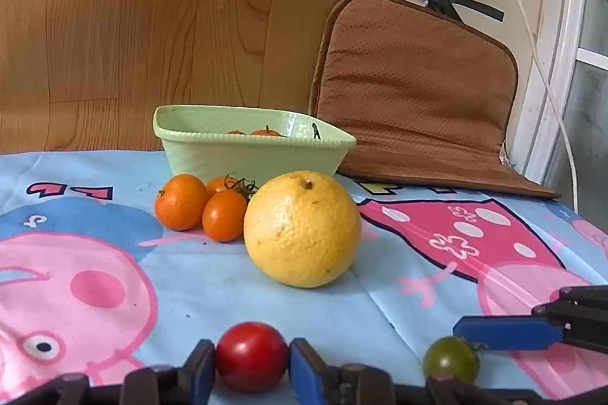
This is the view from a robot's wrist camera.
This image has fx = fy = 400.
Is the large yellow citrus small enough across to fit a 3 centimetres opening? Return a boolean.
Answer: False
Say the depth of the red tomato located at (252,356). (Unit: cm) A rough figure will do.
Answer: The camera is 15 centimetres from the red tomato located at (252,356).
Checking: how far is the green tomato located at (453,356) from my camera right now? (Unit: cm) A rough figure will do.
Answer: Maybe 16 centimetres.
